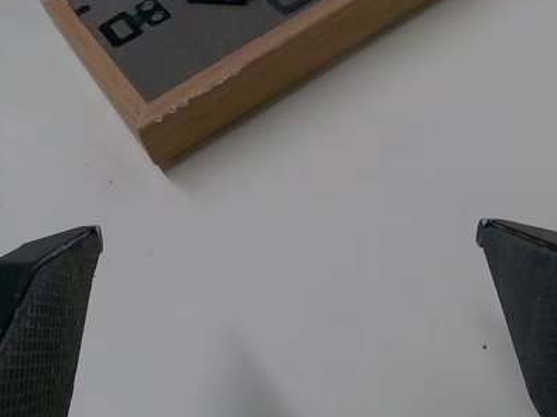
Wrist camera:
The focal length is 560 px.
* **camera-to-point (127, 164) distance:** 0.212 meters.
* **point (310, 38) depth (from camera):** 0.208 meters.
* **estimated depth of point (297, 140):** 0.204 meters.
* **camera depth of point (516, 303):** 0.095 meters.
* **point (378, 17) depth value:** 0.221 meters.
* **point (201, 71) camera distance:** 0.201 meters.
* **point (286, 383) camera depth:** 0.154 meters.
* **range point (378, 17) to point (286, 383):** 0.145 meters.
